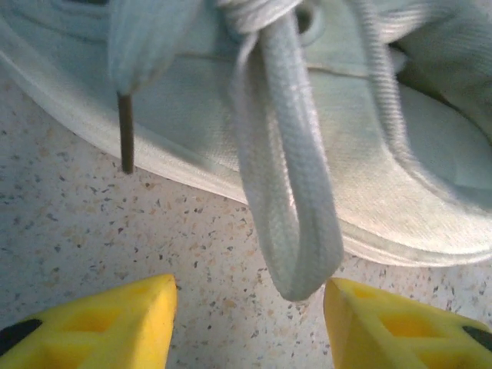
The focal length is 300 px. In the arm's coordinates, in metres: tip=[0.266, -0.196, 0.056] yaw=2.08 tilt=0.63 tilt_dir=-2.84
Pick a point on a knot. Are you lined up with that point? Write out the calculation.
Knot: at (248, 15)
Going straight down, the gripper lands at: (235, 272)
Offset right in the image ≈ -0.007 m (as if seen from straight overhead; perspective puts the point's pixel right of the landing spot)
Offset up in the image ≈ 0.063 m
Image right, in the arm's axes = (cos(yaw), sin(yaw)) = (cos(2.08), sin(2.08)) = (-0.487, 0.873)
Image up, in the arm's axes = (-sin(yaw), cos(yaw)) = (-0.873, -0.487)
Move = offset right * image right + offset up * image up = -0.007 * (-0.487, 0.873) + 0.063 * (-0.873, -0.487) = (-0.052, -0.037) m
Goal = tip + move = (0.266, -0.196) + (-0.052, -0.037) = (0.214, -0.233) m
Distance to move = sqrt((-0.052)^2 + (-0.037)^2) = 0.064 m
Lined up (within 0.02 m)? 0.064 >= 0.02, so no
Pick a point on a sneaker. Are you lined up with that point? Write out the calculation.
Sneaker: at (275, 91)
Going straight down, the gripper lands at: (235, 272)
Offset right in the image ≈ 0.000 m
Offset up in the image ≈ 0.051 m
Image right, in the arm's axes = (cos(yaw), sin(yaw)) = (cos(2.08), sin(2.08)) = (-0.487, 0.873)
Image up, in the arm's axes = (-sin(yaw), cos(yaw)) = (-0.873, -0.487)
Move = offset right * image right + offset up * image up = 0.000 * (-0.487, 0.873) + 0.051 * (-0.873, -0.487) = (-0.045, -0.025) m
Goal = tip + move = (0.266, -0.196) + (-0.045, -0.025) = (0.221, -0.221) m
Distance to move = sqrt((-0.045)^2 + (-0.025)^2) = 0.051 m
Lined up (within 0.02 m)? 0.051 >= 0.02, so no
